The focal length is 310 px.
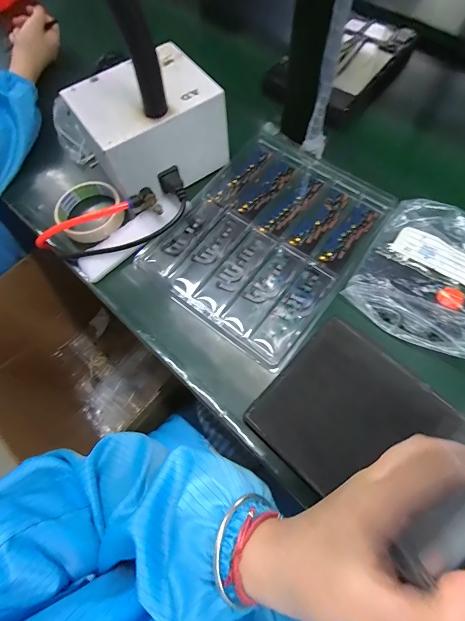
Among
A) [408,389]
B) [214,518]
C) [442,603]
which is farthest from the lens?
[408,389]

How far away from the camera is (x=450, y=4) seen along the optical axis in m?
1.197

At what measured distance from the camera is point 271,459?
1.046ft

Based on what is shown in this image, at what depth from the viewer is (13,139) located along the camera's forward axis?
1.519ft

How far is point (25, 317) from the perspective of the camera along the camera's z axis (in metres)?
0.746

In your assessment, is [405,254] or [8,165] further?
[8,165]

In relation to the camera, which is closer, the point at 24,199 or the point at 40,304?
the point at 24,199

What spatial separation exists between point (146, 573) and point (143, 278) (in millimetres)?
291

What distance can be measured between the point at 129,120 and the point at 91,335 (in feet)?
2.115

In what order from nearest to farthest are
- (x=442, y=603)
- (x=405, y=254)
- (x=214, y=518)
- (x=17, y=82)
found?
(x=442, y=603), (x=214, y=518), (x=405, y=254), (x=17, y=82)

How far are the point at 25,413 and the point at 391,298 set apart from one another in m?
0.935

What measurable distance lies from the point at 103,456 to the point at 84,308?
652 mm

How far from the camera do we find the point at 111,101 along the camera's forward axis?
40.8cm

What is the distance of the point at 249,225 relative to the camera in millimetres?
401

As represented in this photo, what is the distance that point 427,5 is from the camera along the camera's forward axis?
121.4 cm

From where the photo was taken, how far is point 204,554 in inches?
7.62

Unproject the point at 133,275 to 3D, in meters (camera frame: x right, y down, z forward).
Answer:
(-0.126, -0.044, 0.395)

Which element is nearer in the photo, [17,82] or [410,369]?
[410,369]

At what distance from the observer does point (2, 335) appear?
0.719 meters

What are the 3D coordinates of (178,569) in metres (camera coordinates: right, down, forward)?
(-0.033, 0.158, 0.190)

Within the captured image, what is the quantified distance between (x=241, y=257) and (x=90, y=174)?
0.963 ft

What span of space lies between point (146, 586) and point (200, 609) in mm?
36

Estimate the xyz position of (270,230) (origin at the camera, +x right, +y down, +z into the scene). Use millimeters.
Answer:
(49, -102, 400)
